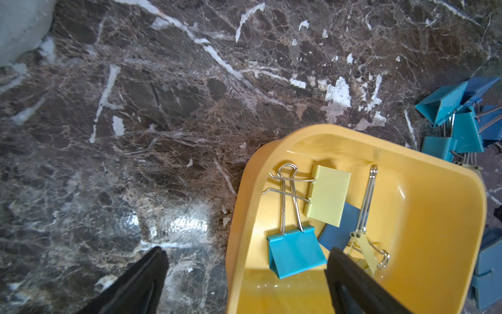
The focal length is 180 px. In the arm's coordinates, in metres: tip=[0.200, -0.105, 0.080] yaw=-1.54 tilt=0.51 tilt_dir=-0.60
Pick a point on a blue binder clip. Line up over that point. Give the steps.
Blue binder clip: at (295, 251)
Going straight down, the gripper lands at: (245, 253)
Error right in the picture ≈ 0.064 m
Error up in the picture ≈ -0.038 m
Picture right, in the arm's axes = (cos(yaw), sin(yaw)) = (cos(-1.54), sin(-1.54)) = (0.031, -1.000)
Picture up, in the arm's axes = (-sin(yaw), cos(yaw)) = (1.000, 0.031)
Move = error right × picture right + error up × picture up = 0.064 × (0.031, -1.000) + (-0.038) × (1.000, 0.031) = (-0.036, -0.065) m
New position = tip + move = (0.200, -0.105) + (-0.036, -0.065) = (0.164, -0.170) m
Distance to move = √((-0.036)² + (-0.065)²) = 0.074 m
Lined up already (within 0.02 m)? 0.074 ≥ 0.02, so no
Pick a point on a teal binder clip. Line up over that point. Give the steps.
Teal binder clip: at (440, 104)
Going straight down, the gripper lands at: (245, 253)
Error right in the picture ≈ 0.247 m
Error up in the picture ≈ 0.096 m
Picture right, in the arm's axes = (cos(yaw), sin(yaw)) = (cos(-1.54), sin(-1.54)) = (0.031, -1.000)
Picture up, in the arm's axes = (-sin(yaw), cos(yaw)) = (1.000, 0.031)
Move = error right × picture right + error up × picture up = 0.247 × (0.031, -1.000) + 0.096 × (1.000, 0.031) = (0.104, -0.244) m
New position = tip + move = (0.200, -0.105) + (0.104, -0.244) = (0.304, -0.349) m
Distance to move = √(0.104² + (-0.244)²) = 0.265 m
Lined up already (within 0.02 m)? 0.265 ≥ 0.02, so no
